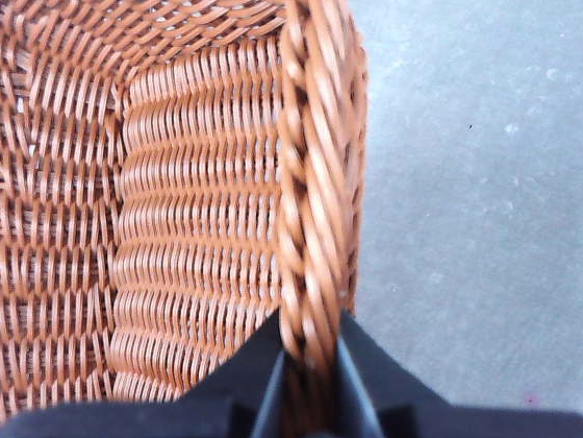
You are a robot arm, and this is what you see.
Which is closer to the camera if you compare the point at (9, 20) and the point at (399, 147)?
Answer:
The closer one is the point at (9, 20).
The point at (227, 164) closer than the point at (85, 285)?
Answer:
Yes
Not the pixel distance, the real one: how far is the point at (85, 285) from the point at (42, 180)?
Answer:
Just about 51 mm.
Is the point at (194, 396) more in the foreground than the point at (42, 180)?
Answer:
Yes
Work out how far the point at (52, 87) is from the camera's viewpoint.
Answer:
It's roughly 217 mm from the lens.
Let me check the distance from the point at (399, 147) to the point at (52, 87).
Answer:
~355 mm
